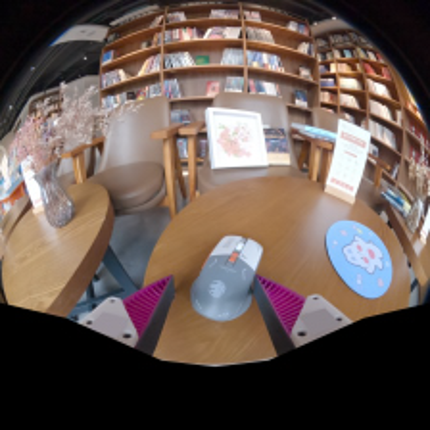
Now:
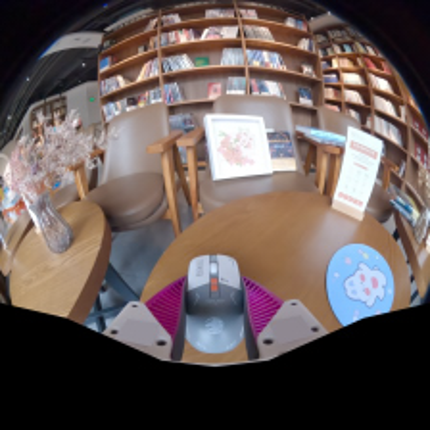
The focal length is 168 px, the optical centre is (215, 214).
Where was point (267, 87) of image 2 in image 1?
[264, 87]
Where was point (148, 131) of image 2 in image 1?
[149, 122]
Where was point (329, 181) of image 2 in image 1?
[321, 174]
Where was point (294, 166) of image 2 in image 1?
[288, 160]
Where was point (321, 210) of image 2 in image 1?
[315, 192]
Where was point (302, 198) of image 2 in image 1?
[297, 182]
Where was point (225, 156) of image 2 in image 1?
[224, 147]
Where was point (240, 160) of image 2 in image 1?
[238, 152]
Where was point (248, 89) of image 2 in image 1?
[246, 88]
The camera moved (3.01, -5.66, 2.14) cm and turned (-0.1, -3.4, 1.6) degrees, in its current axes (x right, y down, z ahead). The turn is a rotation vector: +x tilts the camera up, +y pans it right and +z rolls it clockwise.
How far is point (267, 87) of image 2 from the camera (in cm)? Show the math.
Match in image 1: (264, 87)
Lens distortion: too large to triangulate
Depth ≈ 125.3 cm
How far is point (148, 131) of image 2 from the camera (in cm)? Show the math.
Match in image 1: (149, 122)
Lens distortion: too large to triangulate
Depth ≈ 82.2 cm
